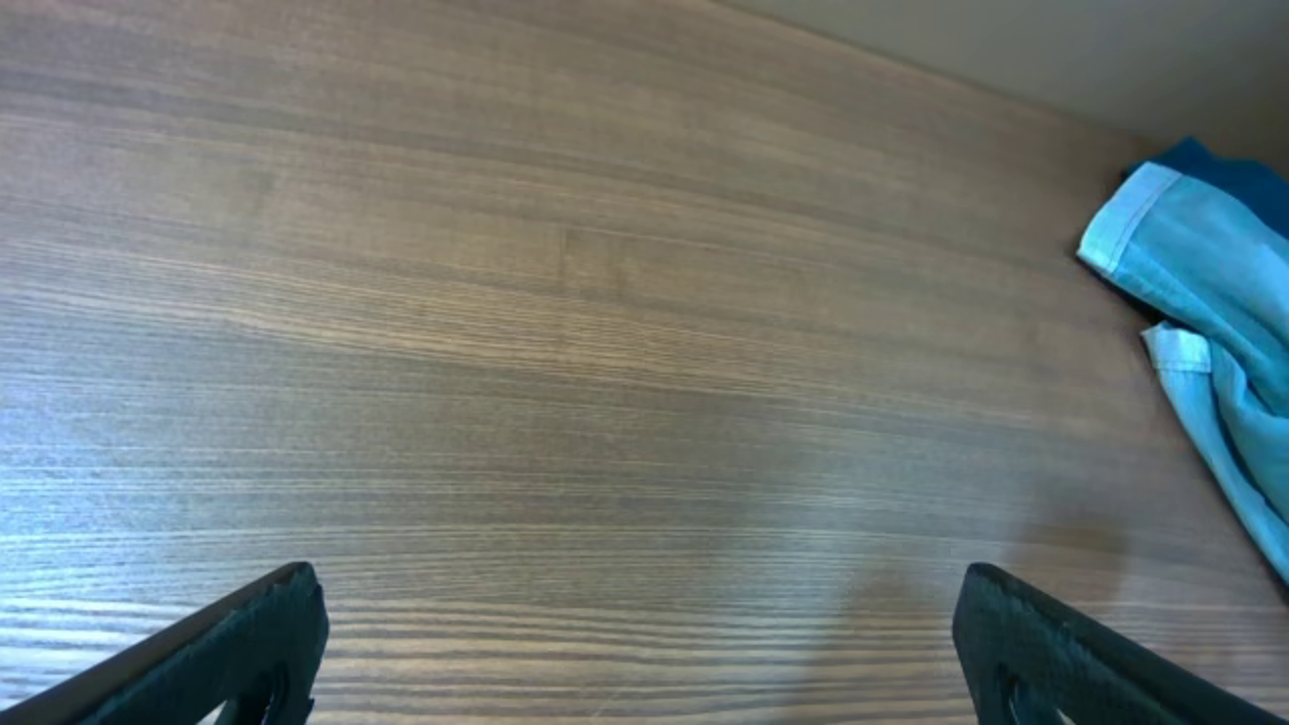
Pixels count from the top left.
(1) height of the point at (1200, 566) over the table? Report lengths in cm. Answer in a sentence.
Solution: Measured up from the table, the point at (1200, 566) is at 0.0 centimeters.
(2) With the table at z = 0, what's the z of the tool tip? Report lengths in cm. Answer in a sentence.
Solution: The tool tip's height over the table is 22.2 centimeters.
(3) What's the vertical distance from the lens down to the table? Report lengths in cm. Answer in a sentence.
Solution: The lens's height over the table is 31.7 centimeters.
